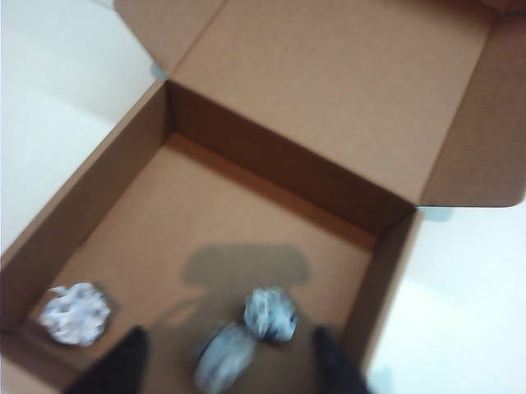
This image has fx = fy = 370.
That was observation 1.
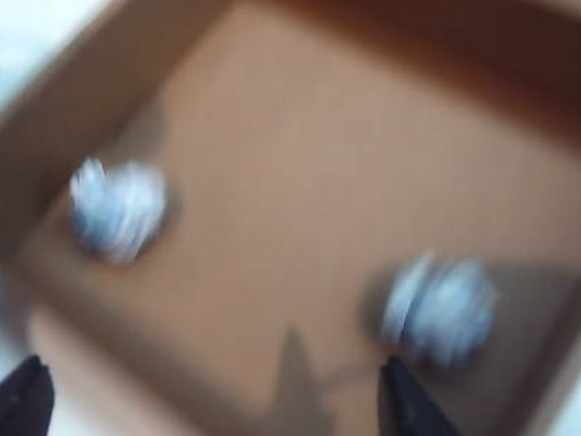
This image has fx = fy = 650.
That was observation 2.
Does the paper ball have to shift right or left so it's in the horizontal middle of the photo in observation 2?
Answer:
right
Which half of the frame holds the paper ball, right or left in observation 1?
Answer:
left
